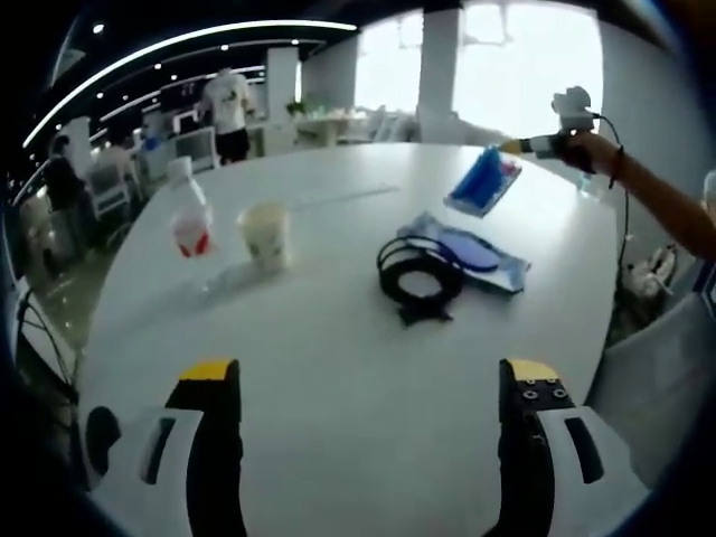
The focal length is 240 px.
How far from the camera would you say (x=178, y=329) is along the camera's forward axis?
21.1cm

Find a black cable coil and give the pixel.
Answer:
[420,274]

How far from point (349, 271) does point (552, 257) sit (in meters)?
0.41

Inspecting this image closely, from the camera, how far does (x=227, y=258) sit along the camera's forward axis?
0.32 meters

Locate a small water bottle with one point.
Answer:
(189, 216)

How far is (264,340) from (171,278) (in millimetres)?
216

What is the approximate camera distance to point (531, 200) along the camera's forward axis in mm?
649

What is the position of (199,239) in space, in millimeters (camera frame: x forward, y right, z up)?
(220, -191, 26)

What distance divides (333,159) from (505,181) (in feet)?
2.14

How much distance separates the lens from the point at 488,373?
7.89 inches

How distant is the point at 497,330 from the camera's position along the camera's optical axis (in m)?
0.24

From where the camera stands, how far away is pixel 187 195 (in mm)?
198

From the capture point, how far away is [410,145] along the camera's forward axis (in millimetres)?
1140

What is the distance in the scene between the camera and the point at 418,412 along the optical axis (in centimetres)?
17.2

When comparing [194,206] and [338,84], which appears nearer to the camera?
[194,206]

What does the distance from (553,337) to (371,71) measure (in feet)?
14.72

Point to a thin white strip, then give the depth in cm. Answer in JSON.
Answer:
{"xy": [340, 199], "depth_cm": 50.6}

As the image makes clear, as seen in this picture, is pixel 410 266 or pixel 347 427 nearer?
pixel 347 427

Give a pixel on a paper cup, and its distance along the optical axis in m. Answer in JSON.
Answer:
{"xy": [265, 234], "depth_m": 0.263}

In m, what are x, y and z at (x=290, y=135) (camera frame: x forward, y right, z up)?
(2.663, -1.004, 1.655)

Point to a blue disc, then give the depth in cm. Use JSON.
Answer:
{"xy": [477, 253], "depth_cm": 35.0}

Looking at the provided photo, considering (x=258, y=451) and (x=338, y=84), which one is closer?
(x=258, y=451)
